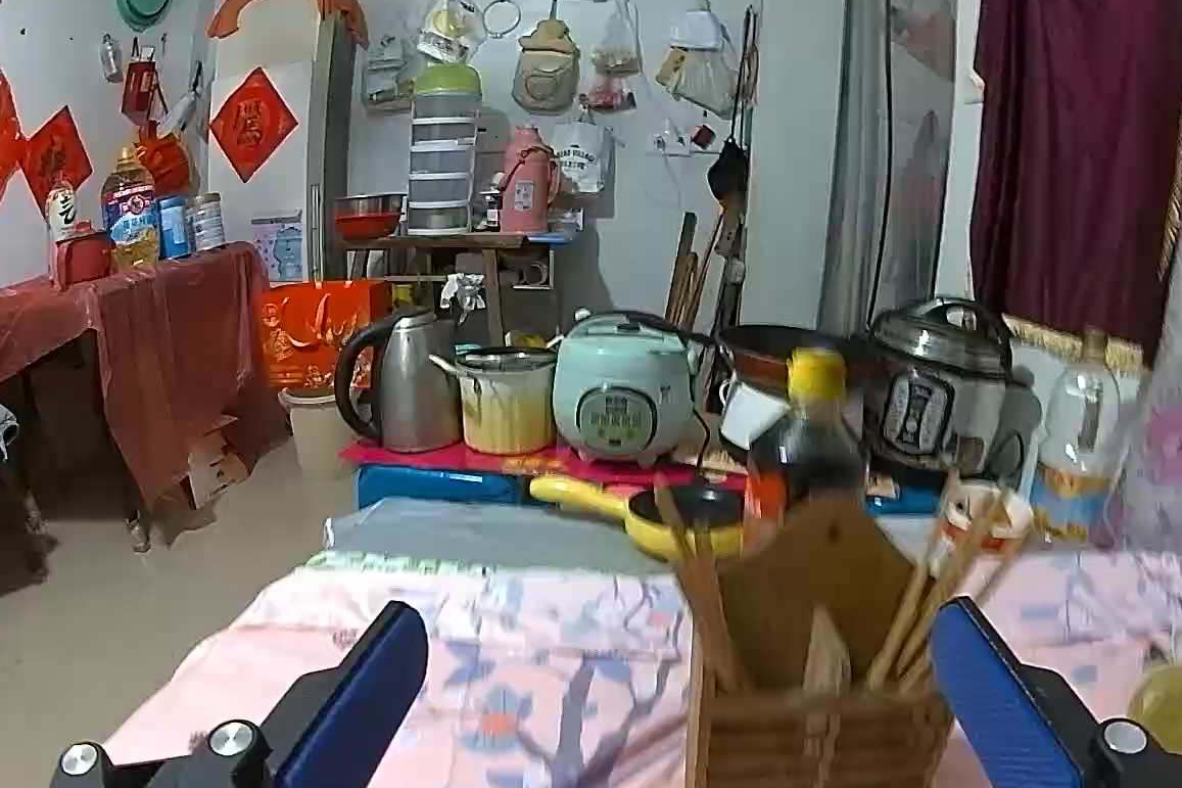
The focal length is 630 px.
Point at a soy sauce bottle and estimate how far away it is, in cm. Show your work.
Position in the image: (806, 455)
Edges: (751, 446), (860, 446)
Apparent size = 860 - 751 = 109 px
Actual size ~ 6.5 cm
Distance = focal length * actual size / apparent size = 630 * 6.5 / 109 = 37.6 cm
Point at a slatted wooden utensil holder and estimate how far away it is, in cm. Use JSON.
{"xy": [777, 759], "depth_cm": 29.3}
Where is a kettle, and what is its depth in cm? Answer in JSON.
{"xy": [414, 400], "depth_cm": 93.3}
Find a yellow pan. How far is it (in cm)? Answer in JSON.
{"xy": [698, 501], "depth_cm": 75.1}
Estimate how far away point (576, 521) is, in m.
0.782
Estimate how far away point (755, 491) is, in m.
0.368
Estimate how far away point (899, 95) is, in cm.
201.5
